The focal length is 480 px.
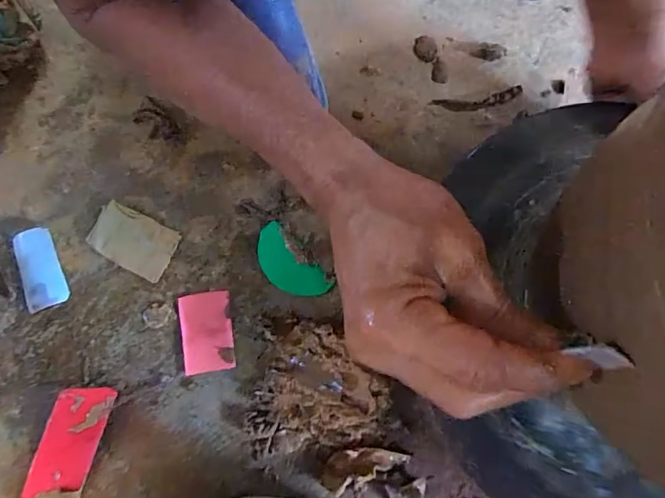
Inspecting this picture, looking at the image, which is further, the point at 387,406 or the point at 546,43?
the point at 546,43

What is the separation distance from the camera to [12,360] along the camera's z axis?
1.406 feet

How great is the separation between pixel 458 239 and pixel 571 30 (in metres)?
0.43

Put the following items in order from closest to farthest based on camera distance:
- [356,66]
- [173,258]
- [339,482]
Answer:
[339,482]
[173,258]
[356,66]

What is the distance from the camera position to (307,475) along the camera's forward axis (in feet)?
1.38

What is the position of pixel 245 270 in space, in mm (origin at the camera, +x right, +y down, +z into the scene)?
(-83, 20, 455)

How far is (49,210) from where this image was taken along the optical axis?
0.46 metres

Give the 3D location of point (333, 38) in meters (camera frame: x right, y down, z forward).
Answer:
(0.001, -0.227, 0.502)

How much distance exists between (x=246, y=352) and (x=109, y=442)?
0.14 meters

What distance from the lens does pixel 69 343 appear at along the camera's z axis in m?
0.43

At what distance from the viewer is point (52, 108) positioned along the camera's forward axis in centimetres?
47.0

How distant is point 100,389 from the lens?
41.9cm

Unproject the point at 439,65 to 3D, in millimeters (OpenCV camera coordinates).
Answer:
(112, -195, 500)

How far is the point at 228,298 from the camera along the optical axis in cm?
44.8

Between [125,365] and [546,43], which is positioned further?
[546,43]

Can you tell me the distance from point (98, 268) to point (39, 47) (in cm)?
24.2

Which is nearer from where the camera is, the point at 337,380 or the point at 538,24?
the point at 337,380

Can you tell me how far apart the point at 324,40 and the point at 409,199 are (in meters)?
0.34

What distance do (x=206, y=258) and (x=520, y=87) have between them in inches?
14.28

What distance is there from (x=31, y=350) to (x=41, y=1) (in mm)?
352

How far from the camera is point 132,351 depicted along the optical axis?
17.16 inches

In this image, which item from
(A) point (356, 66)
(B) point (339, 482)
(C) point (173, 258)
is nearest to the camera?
(B) point (339, 482)

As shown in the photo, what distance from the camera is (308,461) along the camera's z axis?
16.70 inches
